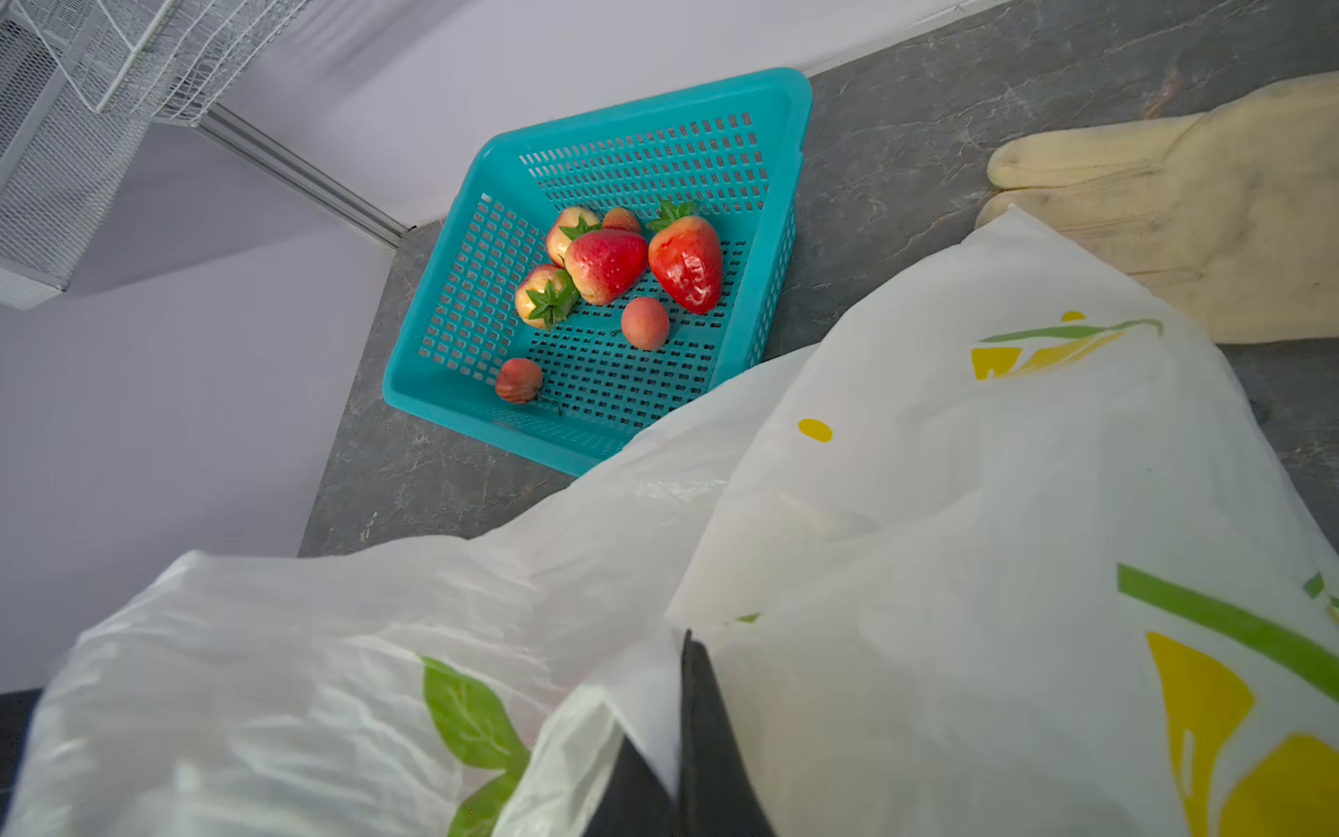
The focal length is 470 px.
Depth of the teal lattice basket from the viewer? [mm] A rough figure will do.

354 mm

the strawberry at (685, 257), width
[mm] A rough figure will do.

60 mm

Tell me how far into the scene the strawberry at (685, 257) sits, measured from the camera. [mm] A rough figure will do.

372 mm

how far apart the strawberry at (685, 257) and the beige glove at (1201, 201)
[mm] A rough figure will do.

297 mm

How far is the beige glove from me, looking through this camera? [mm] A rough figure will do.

248 mm

